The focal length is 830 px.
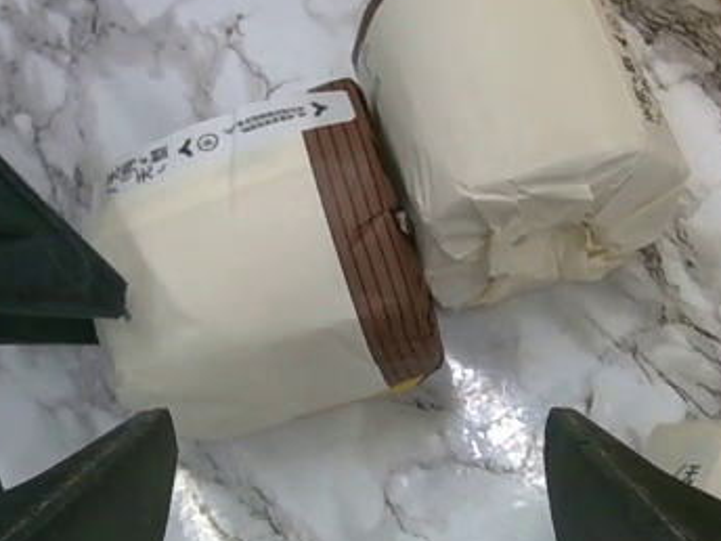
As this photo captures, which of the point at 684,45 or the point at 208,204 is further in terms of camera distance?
the point at 684,45

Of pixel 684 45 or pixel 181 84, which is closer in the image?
pixel 684 45

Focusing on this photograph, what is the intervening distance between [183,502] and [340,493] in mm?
71

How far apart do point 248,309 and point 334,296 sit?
0.029 m

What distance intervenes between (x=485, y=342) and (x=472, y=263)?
2.81 inches

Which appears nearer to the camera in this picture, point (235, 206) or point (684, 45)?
point (235, 206)

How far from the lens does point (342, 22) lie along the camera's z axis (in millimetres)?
446

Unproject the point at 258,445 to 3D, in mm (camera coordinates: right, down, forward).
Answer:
(-45, 78, 365)

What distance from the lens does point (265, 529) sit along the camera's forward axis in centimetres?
35.1

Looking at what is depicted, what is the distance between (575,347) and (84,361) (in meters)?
0.230

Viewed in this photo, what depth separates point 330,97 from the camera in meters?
0.304

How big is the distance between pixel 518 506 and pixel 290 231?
152 millimetres

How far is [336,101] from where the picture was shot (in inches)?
11.88

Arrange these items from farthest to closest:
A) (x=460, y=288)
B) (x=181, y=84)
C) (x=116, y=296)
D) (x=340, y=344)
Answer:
(x=181, y=84)
(x=460, y=288)
(x=340, y=344)
(x=116, y=296)

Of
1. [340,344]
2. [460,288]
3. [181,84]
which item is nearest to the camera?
[340,344]

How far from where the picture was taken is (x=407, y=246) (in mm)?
292

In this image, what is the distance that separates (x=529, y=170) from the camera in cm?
27.1

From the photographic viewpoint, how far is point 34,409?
1.288 feet

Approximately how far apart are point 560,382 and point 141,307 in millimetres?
178

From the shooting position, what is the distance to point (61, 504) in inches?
3.90

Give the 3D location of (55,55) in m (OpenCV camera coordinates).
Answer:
(-0.171, -0.120, 0.474)

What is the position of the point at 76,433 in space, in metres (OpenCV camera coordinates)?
(-0.132, 0.076, 0.384)

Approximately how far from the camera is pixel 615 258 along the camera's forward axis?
1.075 feet
